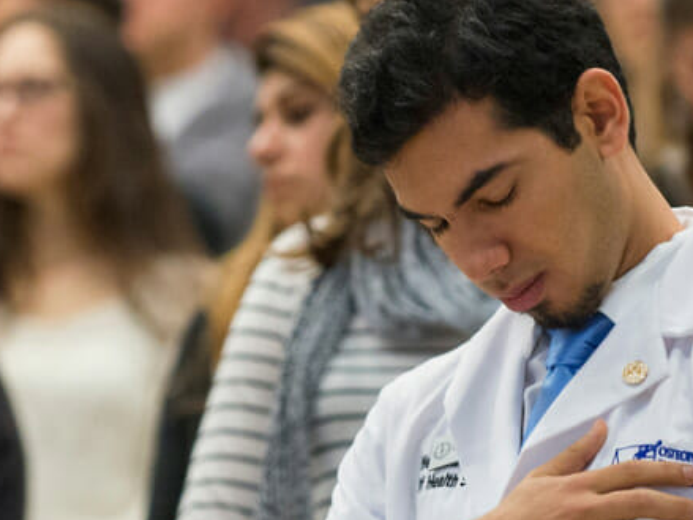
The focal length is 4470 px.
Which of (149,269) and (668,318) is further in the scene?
(149,269)

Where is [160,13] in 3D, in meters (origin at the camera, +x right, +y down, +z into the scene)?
(-0.51, -0.67, 12.25)

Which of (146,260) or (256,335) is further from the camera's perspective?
(146,260)

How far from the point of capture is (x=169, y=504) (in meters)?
6.70

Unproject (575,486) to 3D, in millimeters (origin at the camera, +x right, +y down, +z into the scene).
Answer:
(206, 203, 4023)

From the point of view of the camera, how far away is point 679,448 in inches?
160

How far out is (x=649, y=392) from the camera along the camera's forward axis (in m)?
4.16

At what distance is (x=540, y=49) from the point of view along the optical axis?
13.7ft

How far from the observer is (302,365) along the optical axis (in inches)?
231

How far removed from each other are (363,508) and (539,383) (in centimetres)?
25

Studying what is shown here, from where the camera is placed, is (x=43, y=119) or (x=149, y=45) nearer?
(x=43, y=119)

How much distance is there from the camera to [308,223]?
6.12 metres

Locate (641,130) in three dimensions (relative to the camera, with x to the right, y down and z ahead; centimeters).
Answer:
(55, -24, 834)

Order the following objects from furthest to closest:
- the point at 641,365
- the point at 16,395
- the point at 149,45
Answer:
the point at 149,45 → the point at 16,395 → the point at 641,365

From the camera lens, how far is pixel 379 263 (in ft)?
19.4

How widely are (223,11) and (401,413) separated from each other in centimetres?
801

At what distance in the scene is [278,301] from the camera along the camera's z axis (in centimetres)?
609

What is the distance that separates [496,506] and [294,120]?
2585 millimetres

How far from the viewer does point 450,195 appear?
417cm

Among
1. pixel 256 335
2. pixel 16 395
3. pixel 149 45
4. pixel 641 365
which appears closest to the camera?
pixel 641 365

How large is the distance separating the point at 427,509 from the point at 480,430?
9cm

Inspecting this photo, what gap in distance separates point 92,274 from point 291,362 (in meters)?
3.15

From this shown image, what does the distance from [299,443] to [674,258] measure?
162 centimetres
